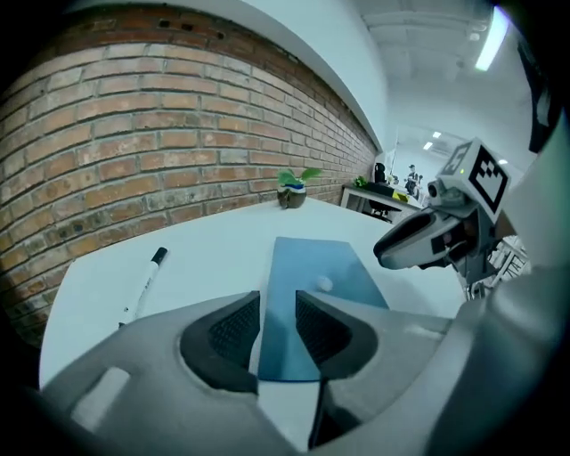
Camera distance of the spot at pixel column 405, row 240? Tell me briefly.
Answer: Around 12.5 centimeters.
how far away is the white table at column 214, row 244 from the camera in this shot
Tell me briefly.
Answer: The white table at column 214, row 244 sits about 23.2 centimeters away.
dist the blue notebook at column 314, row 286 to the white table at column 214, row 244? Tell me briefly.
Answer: I'd say 18.6 centimeters.
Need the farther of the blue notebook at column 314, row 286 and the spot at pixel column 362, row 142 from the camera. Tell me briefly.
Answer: The spot at pixel column 362, row 142 is more distant.
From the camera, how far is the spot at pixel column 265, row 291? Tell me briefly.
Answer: About 15.3 centimeters.
